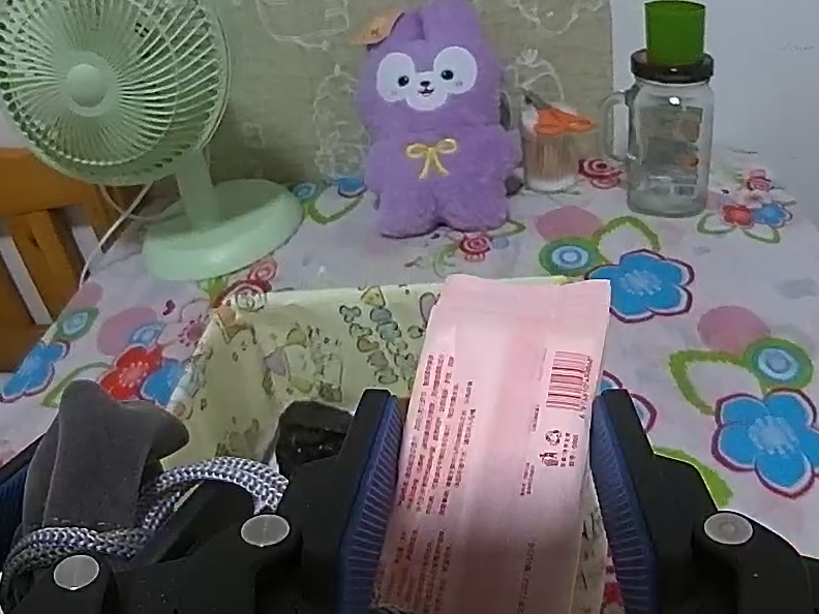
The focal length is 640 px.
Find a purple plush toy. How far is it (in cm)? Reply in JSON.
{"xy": [427, 92], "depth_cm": 54.3}
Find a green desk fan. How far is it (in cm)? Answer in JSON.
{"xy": [105, 36], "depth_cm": 37.6}
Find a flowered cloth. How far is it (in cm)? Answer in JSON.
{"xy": [755, 363], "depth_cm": 39.4}
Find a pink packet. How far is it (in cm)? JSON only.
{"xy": [479, 554], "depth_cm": 10.6}
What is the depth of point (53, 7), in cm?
36.1
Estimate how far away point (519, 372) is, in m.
0.125
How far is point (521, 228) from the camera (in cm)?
56.5
